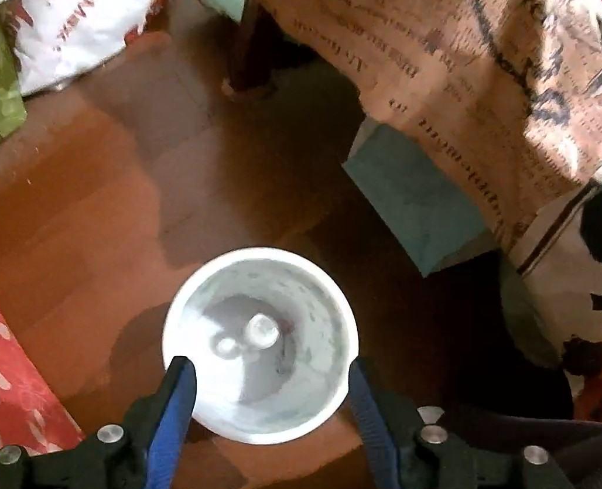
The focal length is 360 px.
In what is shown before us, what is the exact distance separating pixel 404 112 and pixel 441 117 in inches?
1.31

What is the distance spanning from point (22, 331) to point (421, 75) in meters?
0.57

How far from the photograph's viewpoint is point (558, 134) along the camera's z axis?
0.22m

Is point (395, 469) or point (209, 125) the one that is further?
point (209, 125)

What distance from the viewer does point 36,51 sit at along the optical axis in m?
0.44

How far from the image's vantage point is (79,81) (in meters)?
0.54

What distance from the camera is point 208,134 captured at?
0.57 metres

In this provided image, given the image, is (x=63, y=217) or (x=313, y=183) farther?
(x=313, y=183)

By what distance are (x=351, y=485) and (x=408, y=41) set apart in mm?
575

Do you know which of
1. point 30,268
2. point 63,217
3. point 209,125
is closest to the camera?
point 30,268

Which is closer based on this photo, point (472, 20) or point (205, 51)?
point (472, 20)

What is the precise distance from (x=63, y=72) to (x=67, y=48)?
0.05 meters

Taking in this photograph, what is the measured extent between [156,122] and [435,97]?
18.69 inches

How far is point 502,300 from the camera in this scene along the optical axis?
61.1cm

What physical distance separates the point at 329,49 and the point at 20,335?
0.55 metres

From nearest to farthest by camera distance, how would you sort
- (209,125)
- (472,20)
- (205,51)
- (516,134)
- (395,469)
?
1. (395,469)
2. (472,20)
3. (516,134)
4. (209,125)
5. (205,51)

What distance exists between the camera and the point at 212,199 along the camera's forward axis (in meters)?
0.54

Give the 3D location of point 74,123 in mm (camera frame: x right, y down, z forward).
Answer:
(-387, -221, 512)

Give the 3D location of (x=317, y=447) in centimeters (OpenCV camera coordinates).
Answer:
(2.8, 29.8, 47.1)

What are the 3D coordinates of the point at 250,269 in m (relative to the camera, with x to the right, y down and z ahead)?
(-0.052, 0.026, 0.370)

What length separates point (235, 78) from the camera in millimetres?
588

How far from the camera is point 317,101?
65.6cm

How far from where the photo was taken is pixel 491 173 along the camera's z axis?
27.5 centimetres
